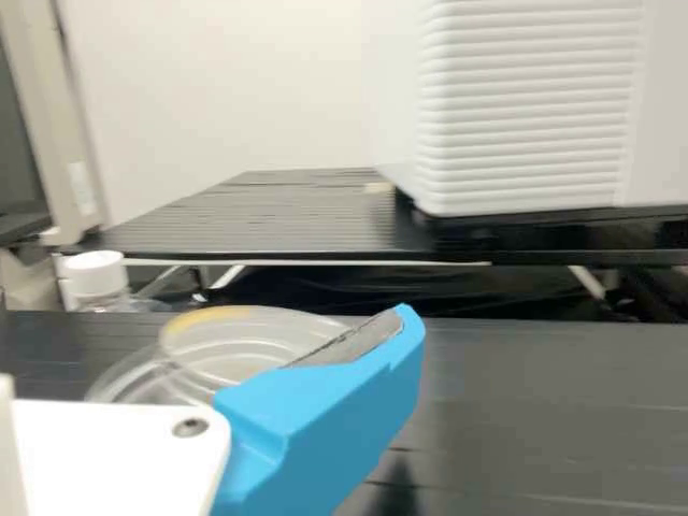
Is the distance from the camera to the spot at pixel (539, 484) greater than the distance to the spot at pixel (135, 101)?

no

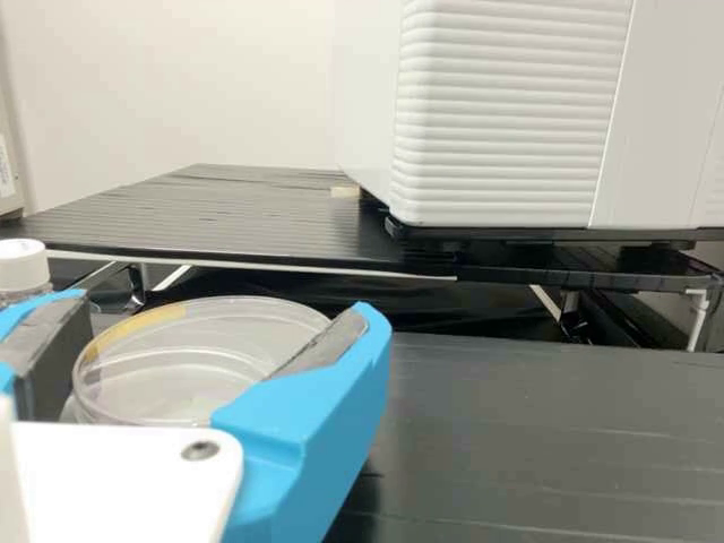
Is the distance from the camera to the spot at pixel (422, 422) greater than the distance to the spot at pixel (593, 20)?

no

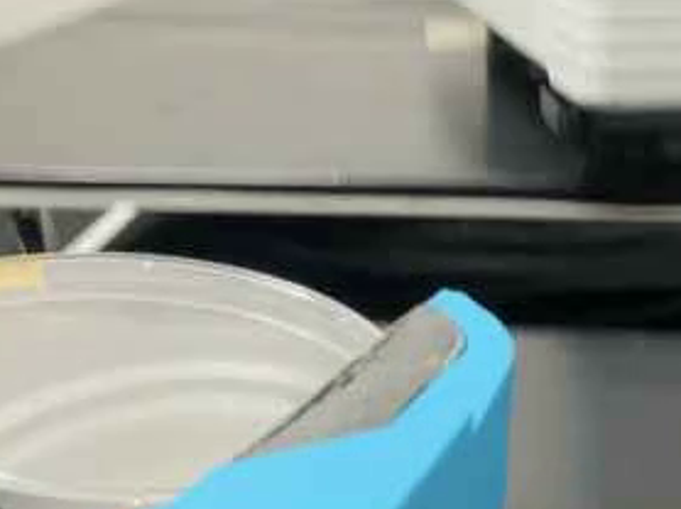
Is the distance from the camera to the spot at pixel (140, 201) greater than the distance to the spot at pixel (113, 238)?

no

